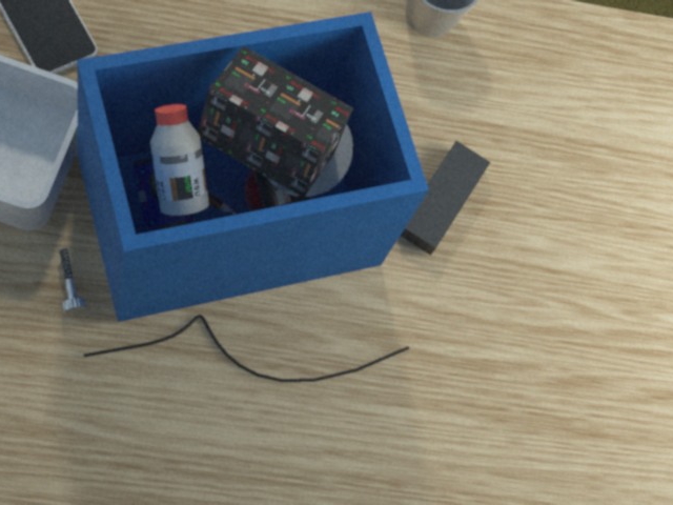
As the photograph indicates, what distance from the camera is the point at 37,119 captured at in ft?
4.860

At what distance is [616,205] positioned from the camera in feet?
5.180

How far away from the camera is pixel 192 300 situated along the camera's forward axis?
1422 millimetres

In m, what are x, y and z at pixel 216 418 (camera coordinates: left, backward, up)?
(0.127, -1.405, -0.175)

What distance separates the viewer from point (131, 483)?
1.366 m

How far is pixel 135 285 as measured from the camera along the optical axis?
1.320 meters

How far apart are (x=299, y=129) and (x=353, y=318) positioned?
0.282m

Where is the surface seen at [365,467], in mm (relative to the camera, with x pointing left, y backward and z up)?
(-31, -1416, -228)

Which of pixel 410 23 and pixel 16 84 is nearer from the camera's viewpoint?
pixel 16 84

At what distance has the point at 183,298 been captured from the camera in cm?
140.6

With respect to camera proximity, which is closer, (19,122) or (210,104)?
(210,104)

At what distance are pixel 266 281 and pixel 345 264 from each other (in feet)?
0.295

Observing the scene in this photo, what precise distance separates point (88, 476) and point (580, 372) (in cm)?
55.2

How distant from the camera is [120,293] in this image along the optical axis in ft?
4.363

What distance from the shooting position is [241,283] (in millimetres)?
1414

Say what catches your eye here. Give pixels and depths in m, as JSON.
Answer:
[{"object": "block", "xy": [445, 197], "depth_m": 1.514}, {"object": "bottle", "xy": [178, 162], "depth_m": 1.292}, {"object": "bolt", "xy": [70, 288], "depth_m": 1.407}]

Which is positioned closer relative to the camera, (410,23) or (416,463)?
(416,463)

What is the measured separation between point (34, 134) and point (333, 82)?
1.105ft
